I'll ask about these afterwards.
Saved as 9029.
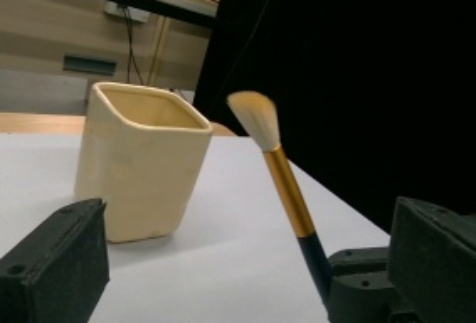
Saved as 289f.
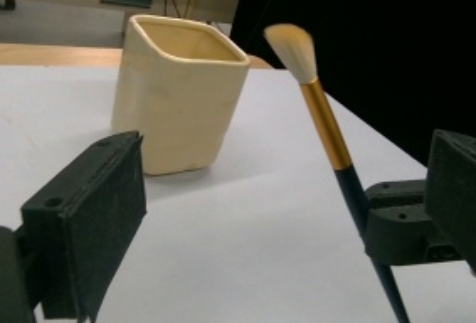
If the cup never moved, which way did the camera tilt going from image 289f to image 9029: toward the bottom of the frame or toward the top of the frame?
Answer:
toward the top of the frame
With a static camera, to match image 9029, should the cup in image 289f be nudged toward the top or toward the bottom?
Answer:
toward the bottom
